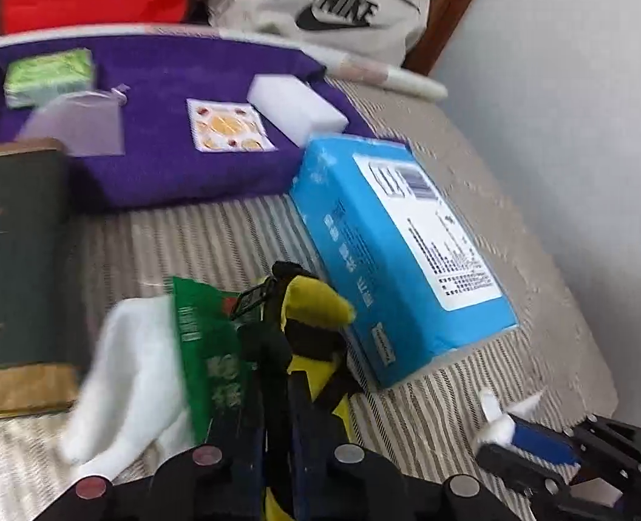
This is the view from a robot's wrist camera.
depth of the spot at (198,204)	23.4 centimeters
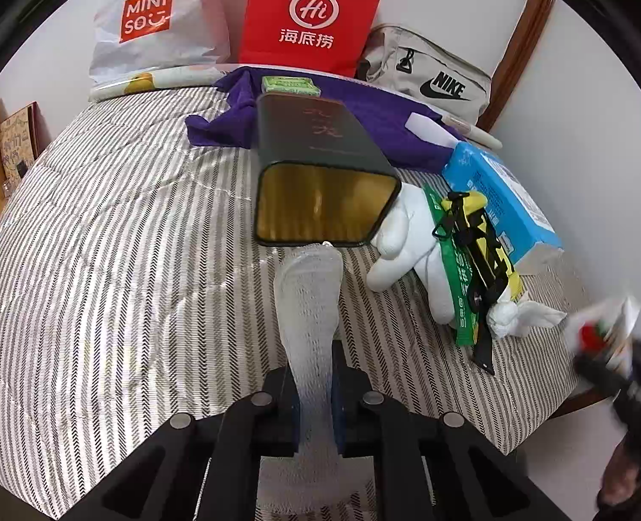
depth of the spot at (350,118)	17.5 centimeters
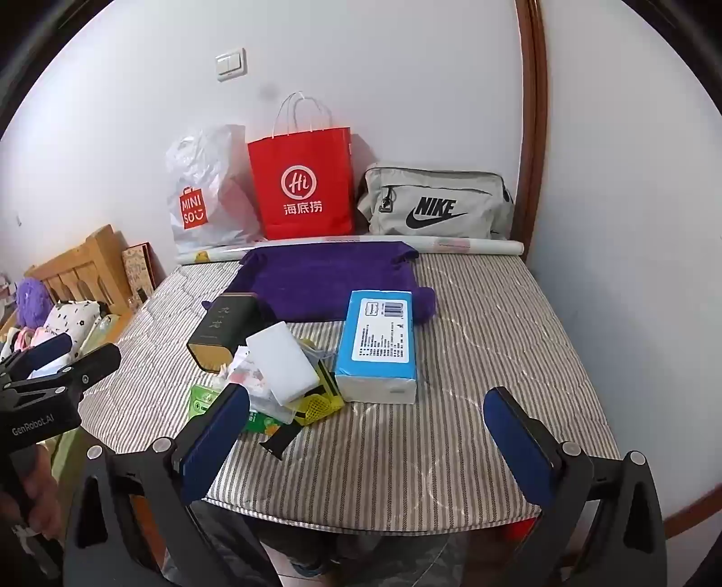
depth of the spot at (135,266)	77.8 centimeters
